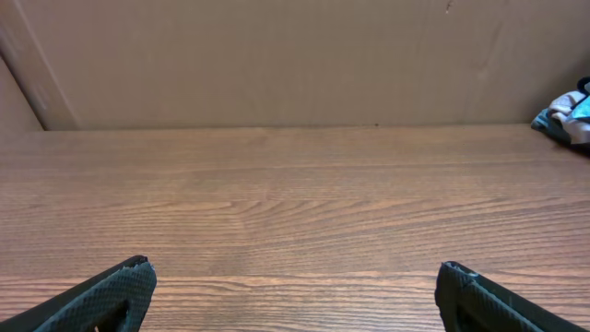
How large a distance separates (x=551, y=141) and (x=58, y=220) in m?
0.798

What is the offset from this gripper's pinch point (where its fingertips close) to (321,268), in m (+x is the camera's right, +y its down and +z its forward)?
(0.027, 0.070, 0.210)

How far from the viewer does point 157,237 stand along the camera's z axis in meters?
0.346

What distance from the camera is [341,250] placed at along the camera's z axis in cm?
32.6

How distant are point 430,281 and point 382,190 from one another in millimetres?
154

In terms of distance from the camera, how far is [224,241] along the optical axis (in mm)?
340

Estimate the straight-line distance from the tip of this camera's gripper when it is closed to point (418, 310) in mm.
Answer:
222

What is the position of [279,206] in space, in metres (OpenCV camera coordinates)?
(-0.021, 0.052, 0.395)

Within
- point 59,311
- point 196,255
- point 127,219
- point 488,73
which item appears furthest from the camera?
point 488,73

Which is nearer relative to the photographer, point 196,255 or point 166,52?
point 196,255

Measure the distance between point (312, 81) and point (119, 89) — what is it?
0.373 m

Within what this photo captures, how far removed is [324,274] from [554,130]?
21.27 inches

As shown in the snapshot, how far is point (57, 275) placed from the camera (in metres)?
0.301

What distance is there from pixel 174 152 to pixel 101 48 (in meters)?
0.227

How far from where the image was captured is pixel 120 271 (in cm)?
7.9

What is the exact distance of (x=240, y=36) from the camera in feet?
1.685

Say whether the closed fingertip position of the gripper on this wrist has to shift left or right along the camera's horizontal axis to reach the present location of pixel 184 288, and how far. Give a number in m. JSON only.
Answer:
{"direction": "left", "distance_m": 0.106}

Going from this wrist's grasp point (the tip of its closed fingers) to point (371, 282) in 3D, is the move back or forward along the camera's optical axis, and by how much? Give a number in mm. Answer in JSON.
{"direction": "forward", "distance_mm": 195}

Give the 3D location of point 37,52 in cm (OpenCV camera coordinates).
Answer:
(-46.5, -20.6, 53.4)

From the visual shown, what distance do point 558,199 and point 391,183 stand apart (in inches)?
8.56

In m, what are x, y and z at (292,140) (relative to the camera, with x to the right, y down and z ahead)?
(-0.006, -0.049, 0.566)

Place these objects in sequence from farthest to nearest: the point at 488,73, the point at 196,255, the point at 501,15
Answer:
the point at 488,73 > the point at 501,15 > the point at 196,255

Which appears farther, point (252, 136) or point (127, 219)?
point (252, 136)

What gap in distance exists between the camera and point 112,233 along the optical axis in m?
0.352

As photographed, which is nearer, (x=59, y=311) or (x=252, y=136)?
(x=59, y=311)

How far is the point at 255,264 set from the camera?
31.1cm

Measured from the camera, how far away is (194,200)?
40.8 centimetres
